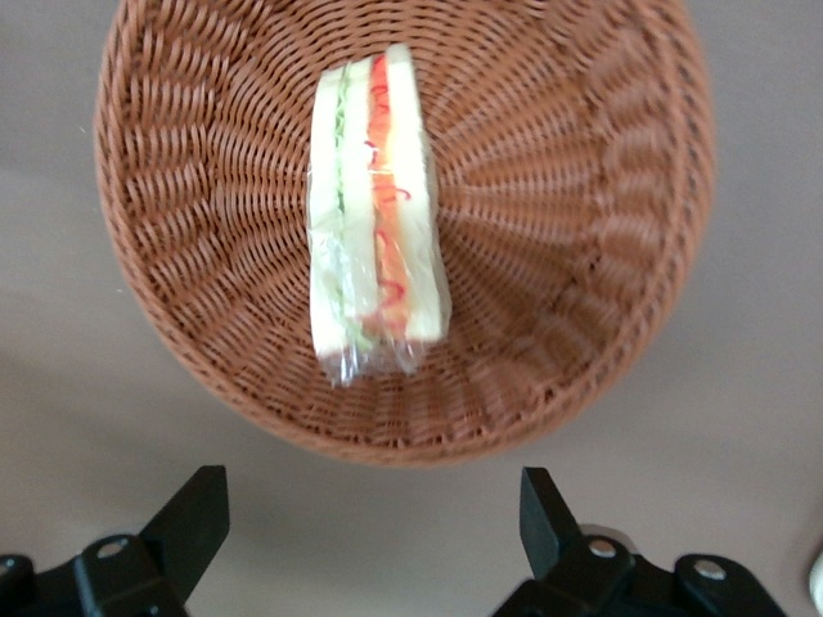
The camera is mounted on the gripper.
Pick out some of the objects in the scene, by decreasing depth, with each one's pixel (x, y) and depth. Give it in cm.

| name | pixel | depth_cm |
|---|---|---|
| brown wicker basket | [572, 140] | 26.0 |
| wrapped sandwich | [379, 297] | 18.6 |

